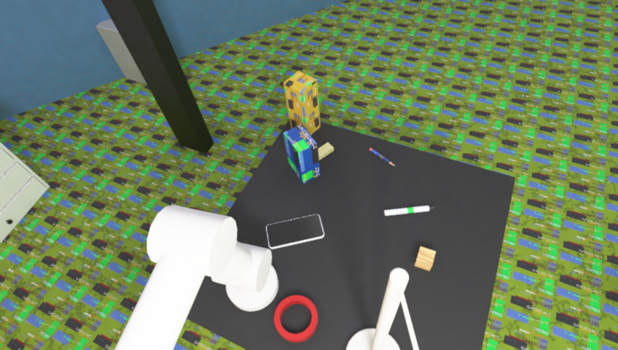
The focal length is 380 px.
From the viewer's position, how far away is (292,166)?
45.91 inches

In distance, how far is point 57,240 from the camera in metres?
2.09

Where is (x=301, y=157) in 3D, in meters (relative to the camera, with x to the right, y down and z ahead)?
(-0.021, -0.049, 1.047)

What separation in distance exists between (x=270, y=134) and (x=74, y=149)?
50.80 inches

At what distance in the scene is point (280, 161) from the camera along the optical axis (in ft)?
3.95

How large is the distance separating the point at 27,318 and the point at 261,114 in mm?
1674

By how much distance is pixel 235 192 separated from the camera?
86.07 inches

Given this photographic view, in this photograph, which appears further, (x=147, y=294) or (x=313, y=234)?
(x=313, y=234)

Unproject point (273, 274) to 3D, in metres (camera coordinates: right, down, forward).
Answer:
(-0.089, 0.249, 0.951)

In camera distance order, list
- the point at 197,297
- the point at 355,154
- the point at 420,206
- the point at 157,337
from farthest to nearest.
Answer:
the point at 355,154 > the point at 420,206 > the point at 197,297 > the point at 157,337

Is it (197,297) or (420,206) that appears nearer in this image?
(197,297)

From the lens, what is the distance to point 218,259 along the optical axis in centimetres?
59.7

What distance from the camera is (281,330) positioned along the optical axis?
882 millimetres

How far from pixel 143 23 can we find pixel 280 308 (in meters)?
1.38

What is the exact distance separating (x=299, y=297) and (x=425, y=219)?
40.4 centimetres

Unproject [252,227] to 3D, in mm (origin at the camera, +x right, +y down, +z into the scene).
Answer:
(-160, 148, 1075)

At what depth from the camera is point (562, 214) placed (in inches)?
76.84

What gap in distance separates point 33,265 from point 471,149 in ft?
8.23

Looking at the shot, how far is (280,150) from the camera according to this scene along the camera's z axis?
1231mm

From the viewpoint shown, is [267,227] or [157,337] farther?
[267,227]

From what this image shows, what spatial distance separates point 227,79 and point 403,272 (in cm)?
256.5

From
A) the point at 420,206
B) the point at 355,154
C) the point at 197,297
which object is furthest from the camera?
the point at 355,154

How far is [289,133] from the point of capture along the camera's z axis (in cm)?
107.1
